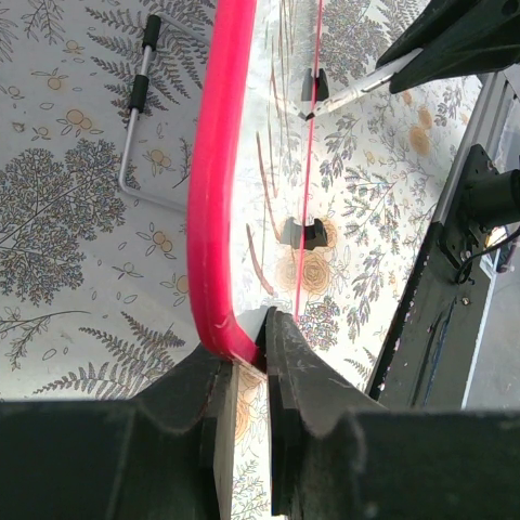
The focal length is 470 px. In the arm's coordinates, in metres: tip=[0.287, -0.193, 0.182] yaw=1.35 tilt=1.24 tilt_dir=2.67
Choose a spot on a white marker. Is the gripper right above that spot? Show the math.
White marker: at (377, 78)
Where the gripper would land: (92, 358)
Offset right in the image ≈ 0.115 m
Offset up in the image ≈ 0.168 m
Image right, in the arm's axes = (cos(yaw), sin(yaw)) = (cos(1.35), sin(1.35)) = (0.219, 0.976)
Image up, in the arm's axes = (-sin(yaw), cos(yaw)) = (-0.976, 0.219)
Move = offset right × image right + offset up × image up = 0.115 × (0.219, 0.976) + 0.168 × (-0.976, 0.219) = (-0.139, 0.149) m
Goal = tip + move = (0.287, -0.193) + (-0.139, 0.149) = (0.148, -0.044) m
Distance to move = √((-0.139)² + 0.149²) = 0.204 m
Lined up (within 0.02 m)? 0.204 ≥ 0.02, so no
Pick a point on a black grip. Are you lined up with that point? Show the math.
Black grip: at (154, 31)
Where the gripper would land: (92, 358)
Offset right in the image ≈ 0.016 m
Offset up in the image ≈ 0.240 m
Image right, in the arm's axes = (cos(yaw), sin(yaw)) = (cos(1.35), sin(1.35)) = (0.219, 0.976)
Image up, in the arm's axes = (-sin(yaw), cos(yaw)) = (-0.976, 0.219)
Move = offset right × image right + offset up × image up = 0.016 × (0.219, 0.976) + 0.240 × (-0.976, 0.219) = (-0.231, 0.068) m
Goal = tip + move = (0.287, -0.193) + (-0.231, 0.068) = (0.056, -0.125) m
Distance to move = √((-0.231)² + 0.068²) = 0.241 m
Lined up (within 0.02 m)? 0.241 ≥ 0.02, so no
